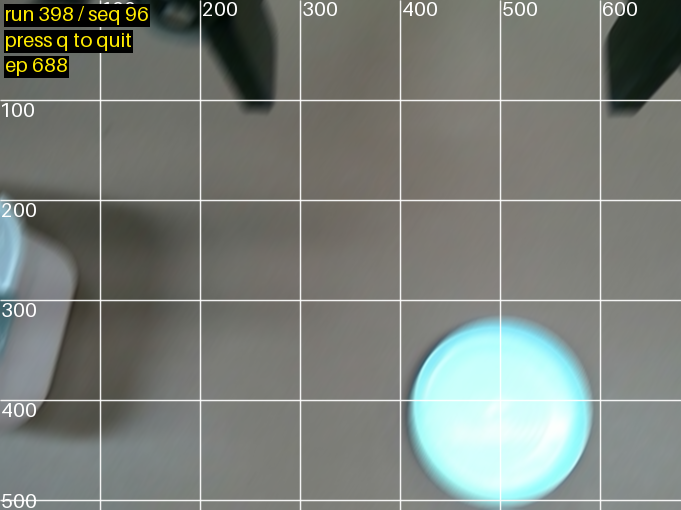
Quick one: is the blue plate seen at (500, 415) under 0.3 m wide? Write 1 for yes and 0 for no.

1

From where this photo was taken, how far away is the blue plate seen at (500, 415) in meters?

0.591 m

